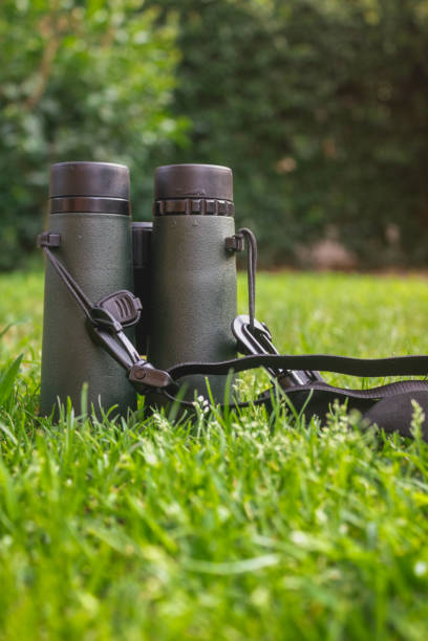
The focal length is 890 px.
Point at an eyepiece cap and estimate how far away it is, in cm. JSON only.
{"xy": [89, 180], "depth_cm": 49.4}
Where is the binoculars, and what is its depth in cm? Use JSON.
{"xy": [140, 267], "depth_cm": 53.9}
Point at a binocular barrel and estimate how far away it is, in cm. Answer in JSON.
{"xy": [94, 273], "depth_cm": 50.2}
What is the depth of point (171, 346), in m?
0.515
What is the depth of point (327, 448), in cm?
44.6
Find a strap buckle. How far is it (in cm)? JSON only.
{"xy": [121, 307], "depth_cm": 50.0}
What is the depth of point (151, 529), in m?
0.397
